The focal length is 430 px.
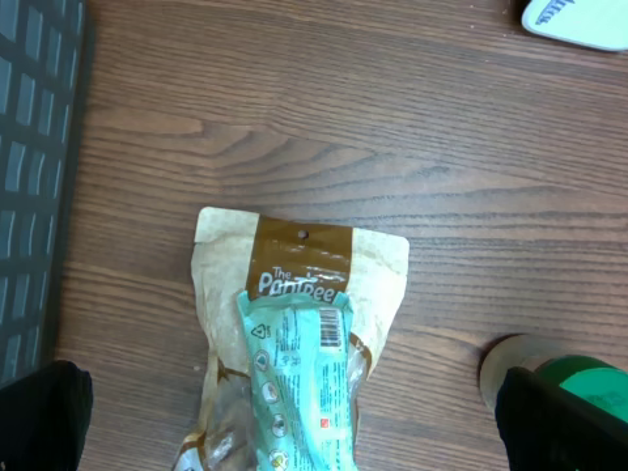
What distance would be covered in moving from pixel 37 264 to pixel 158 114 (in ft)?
0.450

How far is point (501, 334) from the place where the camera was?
1.049 ft

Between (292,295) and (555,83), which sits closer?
(292,295)

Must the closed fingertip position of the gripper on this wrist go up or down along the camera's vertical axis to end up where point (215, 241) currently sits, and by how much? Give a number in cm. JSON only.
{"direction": "up", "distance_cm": 3.0}

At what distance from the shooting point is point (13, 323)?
8.97 inches

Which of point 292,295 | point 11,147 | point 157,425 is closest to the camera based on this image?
point 11,147

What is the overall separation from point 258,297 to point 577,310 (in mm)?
235

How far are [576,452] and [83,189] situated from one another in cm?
32.9

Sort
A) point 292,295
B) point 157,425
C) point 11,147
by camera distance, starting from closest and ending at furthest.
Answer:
point 11,147 → point 292,295 → point 157,425

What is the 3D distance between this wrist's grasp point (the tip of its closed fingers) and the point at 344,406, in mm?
186

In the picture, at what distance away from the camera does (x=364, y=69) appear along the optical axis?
31.9 cm

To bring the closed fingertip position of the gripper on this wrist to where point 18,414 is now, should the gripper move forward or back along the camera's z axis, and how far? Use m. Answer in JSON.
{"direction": "back", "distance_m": 0.024}

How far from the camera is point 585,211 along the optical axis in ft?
1.061

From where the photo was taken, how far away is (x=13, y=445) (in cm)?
7.0

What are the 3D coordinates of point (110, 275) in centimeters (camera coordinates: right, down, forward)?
(-15.2, 3.0, 30.9)

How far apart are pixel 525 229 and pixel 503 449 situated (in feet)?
0.534

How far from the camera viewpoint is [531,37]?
1.065ft

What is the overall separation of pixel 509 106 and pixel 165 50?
0.856 ft

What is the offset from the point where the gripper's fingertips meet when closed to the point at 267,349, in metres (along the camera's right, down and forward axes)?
(-0.022, 0.035, 0.159)

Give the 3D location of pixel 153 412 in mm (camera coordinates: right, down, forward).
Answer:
(-120, 132, 309)

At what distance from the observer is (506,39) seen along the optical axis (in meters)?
0.324

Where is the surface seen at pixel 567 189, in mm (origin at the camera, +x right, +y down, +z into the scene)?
(187, -34, 323)

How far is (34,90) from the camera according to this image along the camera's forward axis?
22.1cm

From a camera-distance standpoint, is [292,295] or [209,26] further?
[209,26]

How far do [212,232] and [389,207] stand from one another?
130 millimetres

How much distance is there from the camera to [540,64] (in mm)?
324

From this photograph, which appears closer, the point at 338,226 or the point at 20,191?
the point at 20,191
